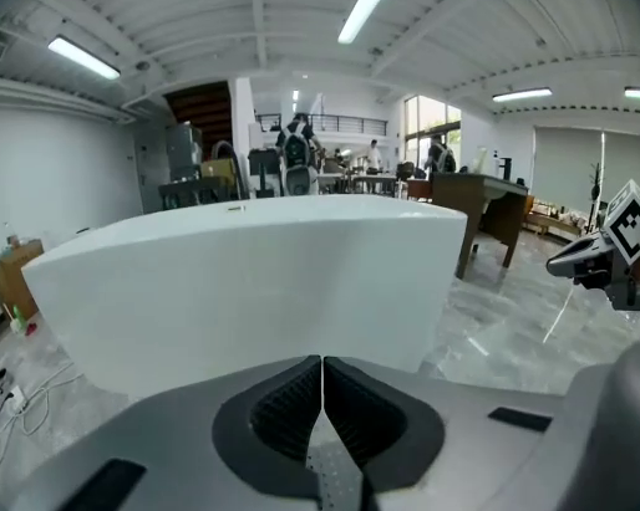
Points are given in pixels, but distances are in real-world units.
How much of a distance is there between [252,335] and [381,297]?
314 mm

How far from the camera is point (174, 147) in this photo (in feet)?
8.573

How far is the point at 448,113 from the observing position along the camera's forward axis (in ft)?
15.903

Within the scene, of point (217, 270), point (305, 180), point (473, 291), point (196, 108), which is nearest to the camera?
point (217, 270)

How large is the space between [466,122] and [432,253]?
656.4 cm

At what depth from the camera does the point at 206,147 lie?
368.9 centimetres

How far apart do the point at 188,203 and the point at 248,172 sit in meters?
1.202

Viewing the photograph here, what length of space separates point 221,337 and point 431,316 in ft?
1.901

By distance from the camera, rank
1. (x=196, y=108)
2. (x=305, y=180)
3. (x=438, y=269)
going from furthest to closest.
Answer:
(x=196, y=108)
(x=305, y=180)
(x=438, y=269)

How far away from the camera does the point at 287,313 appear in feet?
1.279

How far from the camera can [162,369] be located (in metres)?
0.377

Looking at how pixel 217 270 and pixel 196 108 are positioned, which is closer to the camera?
pixel 217 270

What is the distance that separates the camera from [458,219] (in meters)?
0.407

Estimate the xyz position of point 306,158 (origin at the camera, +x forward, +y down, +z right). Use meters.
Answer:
(2.169, -1.188, -0.159)

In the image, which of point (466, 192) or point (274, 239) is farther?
point (466, 192)

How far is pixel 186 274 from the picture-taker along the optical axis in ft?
1.027

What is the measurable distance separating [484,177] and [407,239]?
1.112m

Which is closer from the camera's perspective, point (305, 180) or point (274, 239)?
point (274, 239)

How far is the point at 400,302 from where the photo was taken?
45.1 centimetres

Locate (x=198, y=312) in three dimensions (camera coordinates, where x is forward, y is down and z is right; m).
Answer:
(0.345, 0.118, -0.255)

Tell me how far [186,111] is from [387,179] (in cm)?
414.8

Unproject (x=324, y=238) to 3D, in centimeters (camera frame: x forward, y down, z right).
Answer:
(34.8, -3.3, 0.8)

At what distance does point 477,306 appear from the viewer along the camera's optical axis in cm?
86.7
